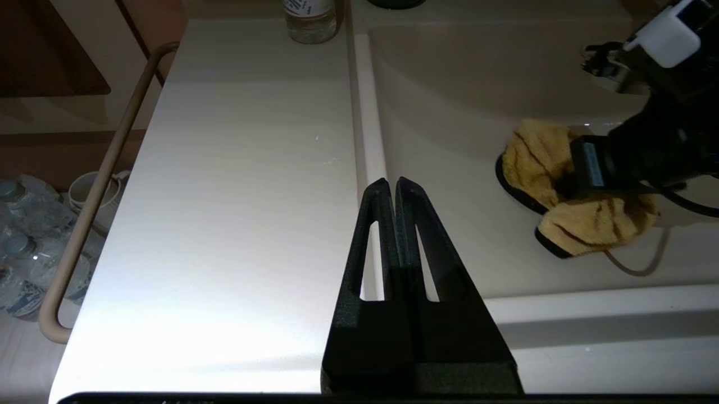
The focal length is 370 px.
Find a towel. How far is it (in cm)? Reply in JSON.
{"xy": [587, 225], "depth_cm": 37.1}
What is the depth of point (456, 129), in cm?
51.1
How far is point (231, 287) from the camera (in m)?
0.338
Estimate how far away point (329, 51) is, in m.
0.541
